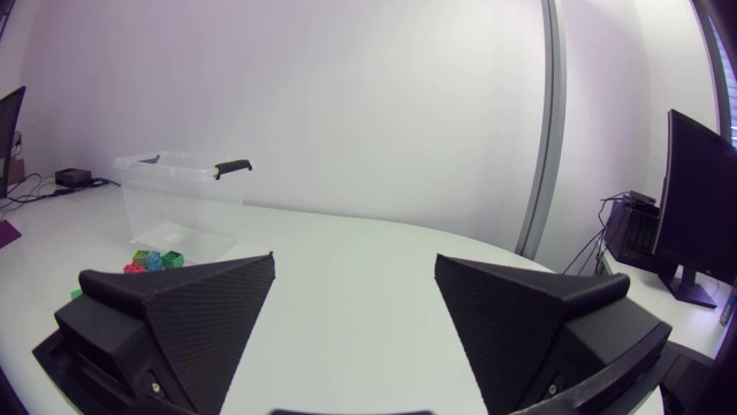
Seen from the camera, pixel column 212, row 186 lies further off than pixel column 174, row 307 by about 0.338 m.
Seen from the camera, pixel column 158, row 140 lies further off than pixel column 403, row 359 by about 0.456 m.
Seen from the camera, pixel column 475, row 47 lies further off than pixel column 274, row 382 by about 0.497 m.
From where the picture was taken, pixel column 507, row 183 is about 0.823 m away.
